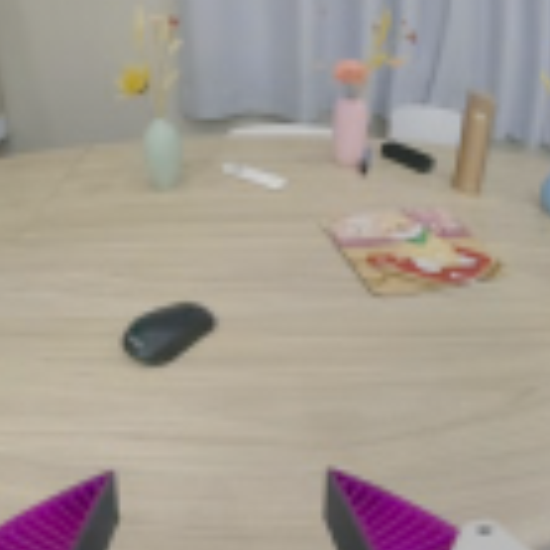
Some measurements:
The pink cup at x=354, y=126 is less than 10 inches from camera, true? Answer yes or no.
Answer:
no
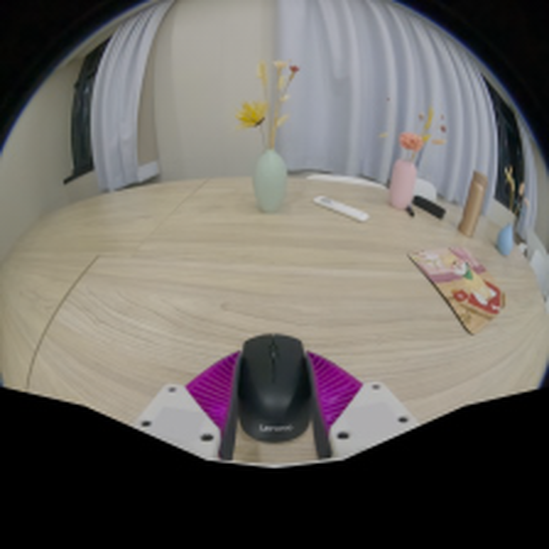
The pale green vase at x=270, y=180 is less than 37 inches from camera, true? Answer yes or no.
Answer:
yes
